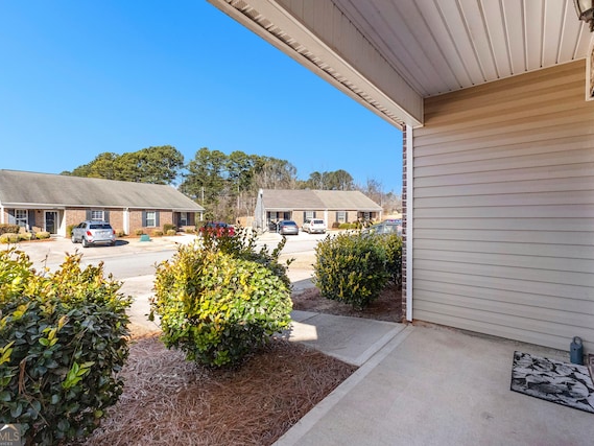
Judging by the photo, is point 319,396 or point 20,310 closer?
point 20,310

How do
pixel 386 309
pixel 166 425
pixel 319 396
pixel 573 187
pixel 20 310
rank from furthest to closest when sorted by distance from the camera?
pixel 386 309 > pixel 573 187 > pixel 319 396 > pixel 166 425 > pixel 20 310

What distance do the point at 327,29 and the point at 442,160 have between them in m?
2.39

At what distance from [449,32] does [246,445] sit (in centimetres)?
330

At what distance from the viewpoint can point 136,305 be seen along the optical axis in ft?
16.8

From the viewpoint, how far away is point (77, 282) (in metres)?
2.09

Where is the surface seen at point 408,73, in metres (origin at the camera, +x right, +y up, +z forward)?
(1.16, 1.55, 3.20)

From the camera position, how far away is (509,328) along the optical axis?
3358 millimetres

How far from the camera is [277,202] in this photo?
1133 inches

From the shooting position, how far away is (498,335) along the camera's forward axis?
11.2 ft

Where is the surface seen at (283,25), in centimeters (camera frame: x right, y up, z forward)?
(-9, 121, 186)

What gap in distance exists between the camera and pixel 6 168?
19109 mm

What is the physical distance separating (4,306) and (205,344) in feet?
4.19

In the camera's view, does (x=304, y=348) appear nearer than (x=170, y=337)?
No

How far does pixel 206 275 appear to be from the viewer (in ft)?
8.30

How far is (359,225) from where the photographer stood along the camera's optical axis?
499 cm

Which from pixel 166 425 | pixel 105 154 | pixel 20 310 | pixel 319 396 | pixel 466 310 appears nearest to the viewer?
pixel 20 310

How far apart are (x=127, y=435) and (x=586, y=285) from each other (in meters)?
4.03

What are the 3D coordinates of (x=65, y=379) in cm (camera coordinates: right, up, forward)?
(-102, -69, 131)

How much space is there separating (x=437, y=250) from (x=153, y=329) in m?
3.77

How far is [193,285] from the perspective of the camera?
2.47 metres

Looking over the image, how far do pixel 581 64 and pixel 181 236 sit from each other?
2242 centimetres

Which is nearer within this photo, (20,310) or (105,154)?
(20,310)
